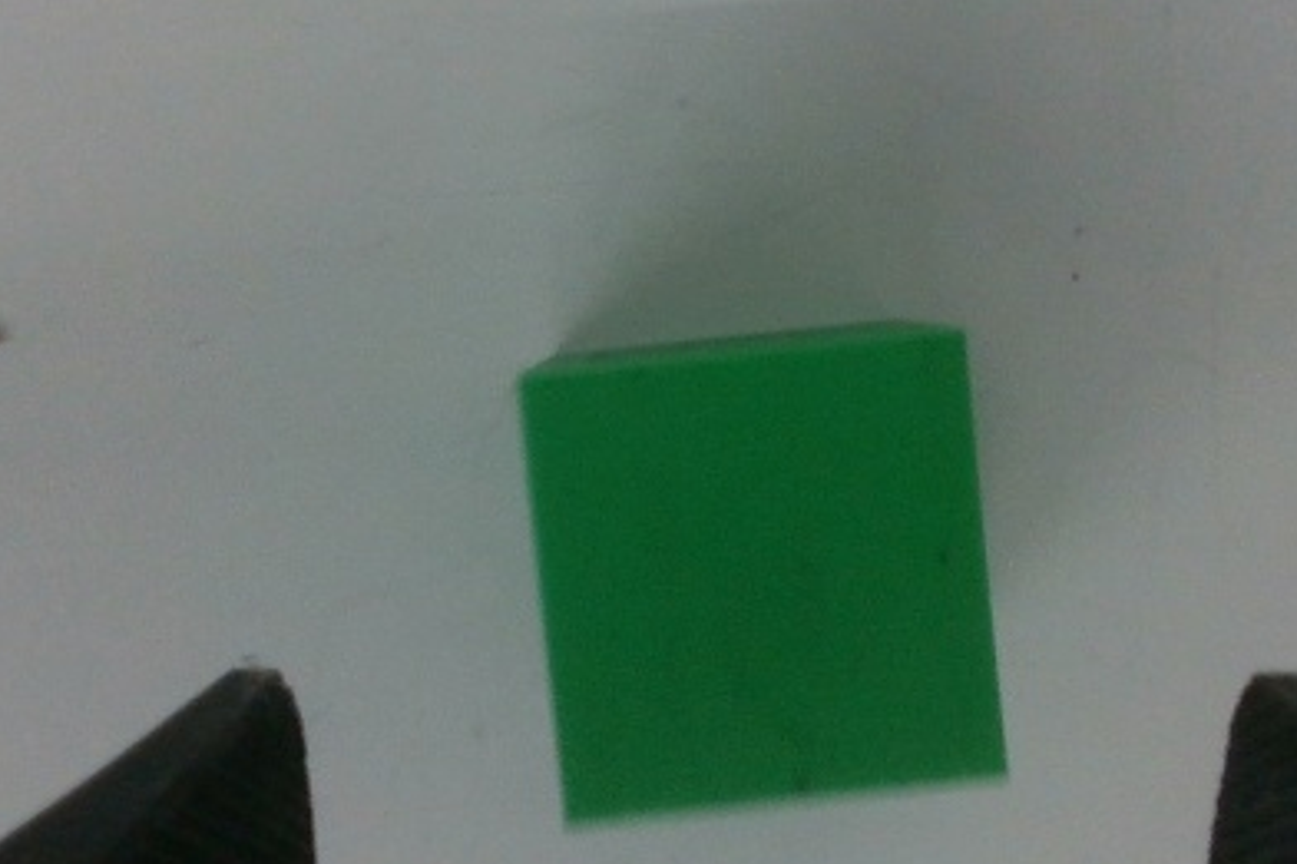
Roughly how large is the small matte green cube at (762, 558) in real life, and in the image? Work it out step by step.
Real size ≈ 5.0 cm
Endpoints: (739, 340), (787, 794)
Apparent size = √((787 − 739)² + (794 − 340)²) = 457 px
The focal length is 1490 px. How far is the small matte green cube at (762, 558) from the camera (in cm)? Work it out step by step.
Depth = focal length × real size ÷ apparent size = 1490 × 5.0 ÷ 457 = 16.3 cm
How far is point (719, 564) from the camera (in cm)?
16.3
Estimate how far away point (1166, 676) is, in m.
0.218
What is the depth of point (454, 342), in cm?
21.0
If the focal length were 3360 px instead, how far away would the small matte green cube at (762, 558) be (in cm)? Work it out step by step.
Depth = focal length × real size ÷ apparent size = 3360 × 5.0 ÷ 457 = 36.8 cm
